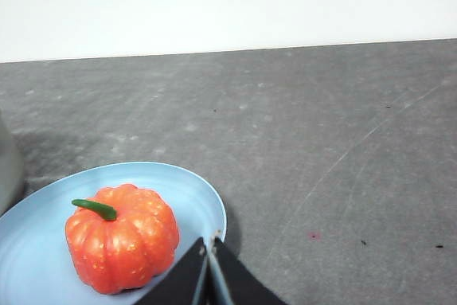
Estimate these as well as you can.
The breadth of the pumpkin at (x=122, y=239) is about 74 mm.
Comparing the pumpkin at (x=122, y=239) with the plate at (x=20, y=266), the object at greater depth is the plate.
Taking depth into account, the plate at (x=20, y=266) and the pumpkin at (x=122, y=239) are 118 mm apart.
